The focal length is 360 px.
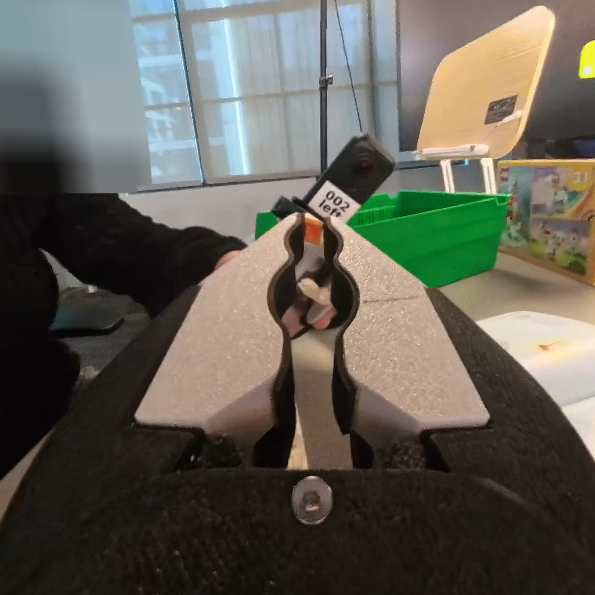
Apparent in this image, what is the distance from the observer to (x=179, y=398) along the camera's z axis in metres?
0.073

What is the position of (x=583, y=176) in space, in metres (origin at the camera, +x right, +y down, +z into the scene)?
(0.328, -0.140, 0.380)

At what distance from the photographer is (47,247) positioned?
16.39 inches

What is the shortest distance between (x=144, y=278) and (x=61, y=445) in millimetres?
379

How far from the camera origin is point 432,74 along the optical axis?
1410 millimetres

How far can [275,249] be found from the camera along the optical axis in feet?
0.362

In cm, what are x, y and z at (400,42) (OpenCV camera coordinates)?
(44.2, -109.6, 138.1)

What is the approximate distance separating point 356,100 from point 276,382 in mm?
3161

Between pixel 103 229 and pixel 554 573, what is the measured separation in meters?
0.455

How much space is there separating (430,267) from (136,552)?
1.395 feet

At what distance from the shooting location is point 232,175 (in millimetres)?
3084

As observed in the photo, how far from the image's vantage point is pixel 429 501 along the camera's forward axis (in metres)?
0.053

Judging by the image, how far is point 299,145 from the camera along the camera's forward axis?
2924mm

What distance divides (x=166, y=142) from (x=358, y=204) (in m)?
3.237

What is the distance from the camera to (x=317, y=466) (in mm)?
220

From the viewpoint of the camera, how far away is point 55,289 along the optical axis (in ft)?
1.314

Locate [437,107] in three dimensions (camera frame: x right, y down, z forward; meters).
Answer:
(0.322, -0.440, 0.755)

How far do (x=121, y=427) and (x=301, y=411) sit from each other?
0.208 metres
